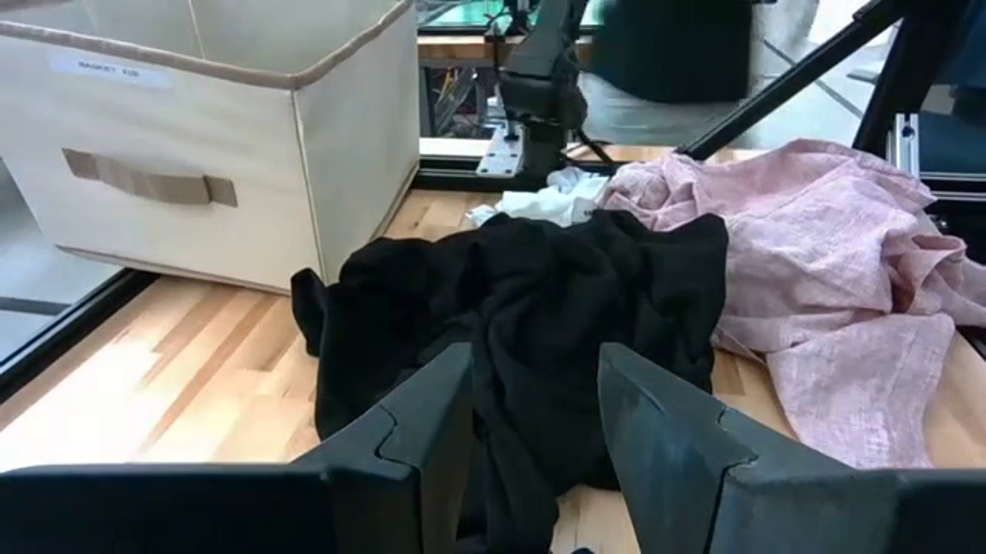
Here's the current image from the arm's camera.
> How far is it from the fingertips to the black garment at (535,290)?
24.2 cm.
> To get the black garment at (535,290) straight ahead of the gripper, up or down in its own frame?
Down.
